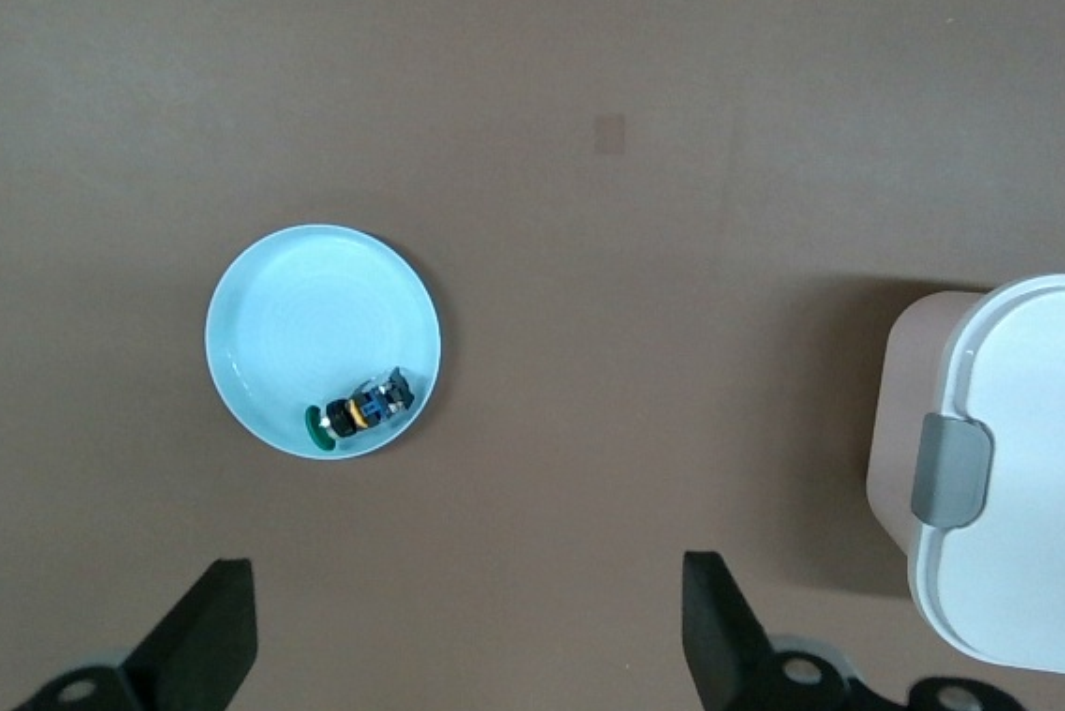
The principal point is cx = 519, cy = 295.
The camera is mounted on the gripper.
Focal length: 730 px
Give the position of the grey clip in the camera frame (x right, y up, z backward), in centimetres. (25.1, -8.8, -41.4)
